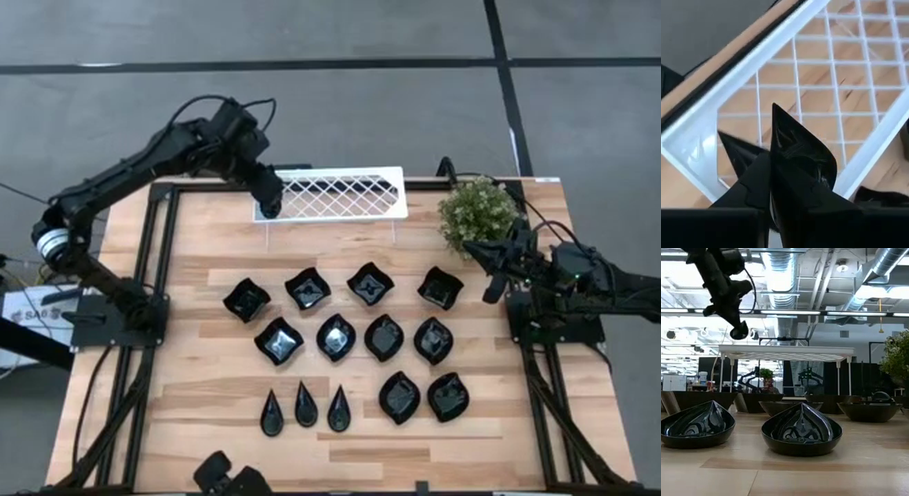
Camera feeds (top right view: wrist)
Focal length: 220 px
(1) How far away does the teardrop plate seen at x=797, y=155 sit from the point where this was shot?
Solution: Close to 12.2 cm.
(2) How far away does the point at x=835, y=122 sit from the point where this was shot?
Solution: Close to 20.6 cm.
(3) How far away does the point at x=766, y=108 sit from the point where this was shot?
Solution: Close to 19.3 cm.
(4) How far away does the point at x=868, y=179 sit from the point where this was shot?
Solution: Close to 36.0 cm.
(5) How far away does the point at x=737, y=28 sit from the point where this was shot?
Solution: Close to 126.3 cm.
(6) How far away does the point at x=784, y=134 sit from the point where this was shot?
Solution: Close to 11.6 cm.
